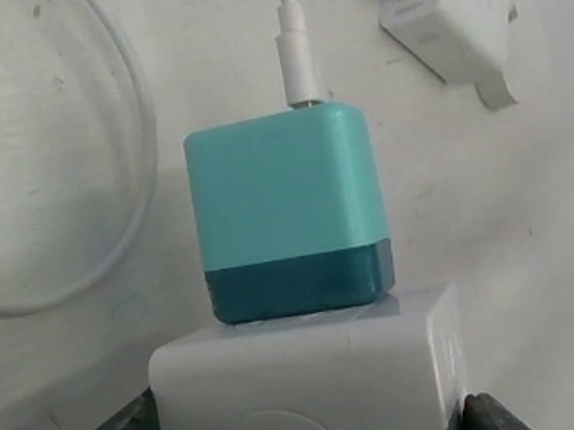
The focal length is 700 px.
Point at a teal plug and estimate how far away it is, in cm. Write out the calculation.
Position in the image: (295, 237)
Endpoints: (197, 233), (380, 196)
Span in pixels = √((380 − 197)² + (233 − 196)²) = 187 px
Physical span ≈ 4.1 cm
Depth = focal length × physical span ÷ span in pixels = 700 × 4.1 ÷ 187 = 15.3 cm
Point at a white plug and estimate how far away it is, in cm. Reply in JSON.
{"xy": [445, 8], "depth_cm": 28.1}
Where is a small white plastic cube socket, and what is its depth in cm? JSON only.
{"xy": [309, 425], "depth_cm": 13.2}
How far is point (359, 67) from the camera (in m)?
0.283
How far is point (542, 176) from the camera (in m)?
0.413
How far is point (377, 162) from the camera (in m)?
0.289
